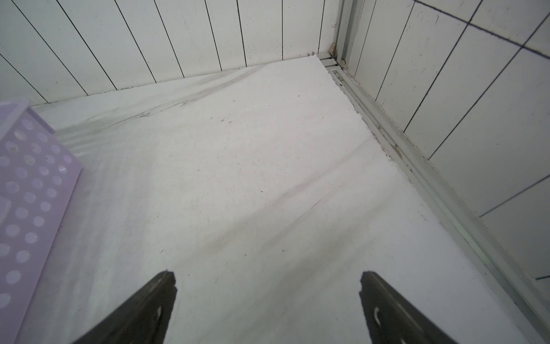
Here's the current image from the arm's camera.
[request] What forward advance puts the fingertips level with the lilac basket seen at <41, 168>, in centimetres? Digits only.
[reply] 10.0
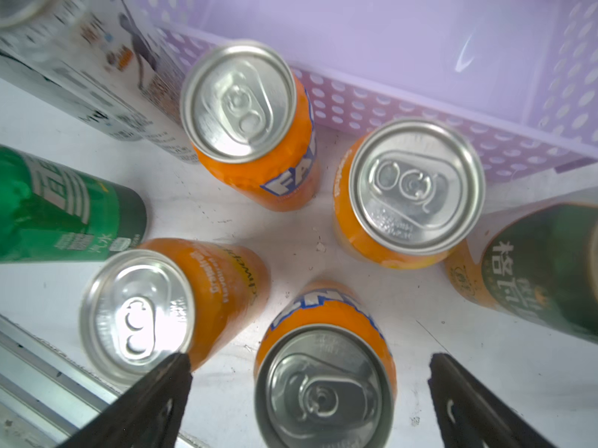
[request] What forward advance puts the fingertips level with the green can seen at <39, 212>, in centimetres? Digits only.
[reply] 6.9
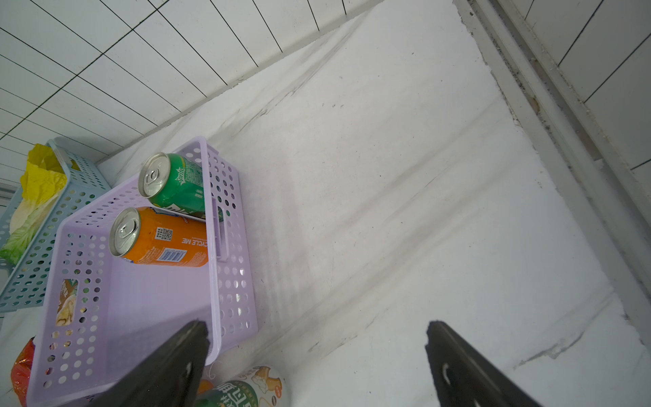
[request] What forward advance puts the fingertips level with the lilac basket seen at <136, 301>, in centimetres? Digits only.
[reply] 21.3
